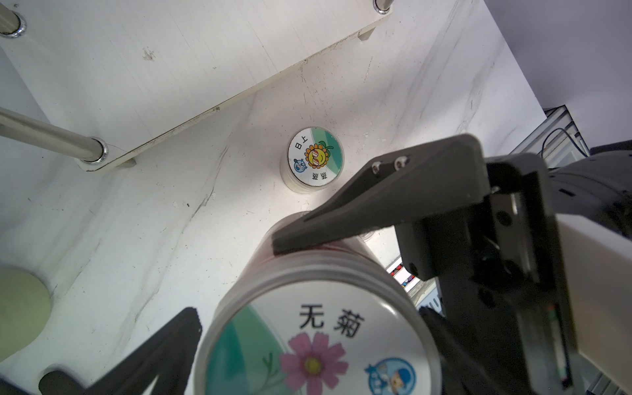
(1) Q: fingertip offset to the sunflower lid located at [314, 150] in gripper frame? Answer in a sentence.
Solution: Head 0.006 m to the right, 0.002 m up and 0.232 m forward.
